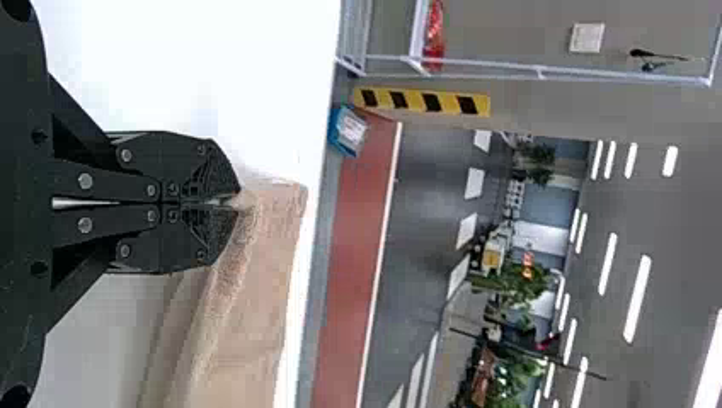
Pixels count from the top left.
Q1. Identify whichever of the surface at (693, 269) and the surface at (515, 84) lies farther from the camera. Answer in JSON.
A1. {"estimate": "surface at (693, 269)"}

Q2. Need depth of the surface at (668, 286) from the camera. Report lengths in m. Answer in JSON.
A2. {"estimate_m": 4.27}

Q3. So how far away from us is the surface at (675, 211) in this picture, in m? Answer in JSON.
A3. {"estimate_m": 4.50}

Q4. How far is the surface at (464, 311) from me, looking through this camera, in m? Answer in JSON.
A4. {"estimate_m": 7.81}

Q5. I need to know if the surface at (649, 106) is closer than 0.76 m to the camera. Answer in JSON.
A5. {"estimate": false}

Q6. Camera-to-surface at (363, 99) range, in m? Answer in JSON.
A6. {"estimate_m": 2.15}

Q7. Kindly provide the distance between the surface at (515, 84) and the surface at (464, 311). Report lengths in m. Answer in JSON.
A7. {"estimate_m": 6.86}

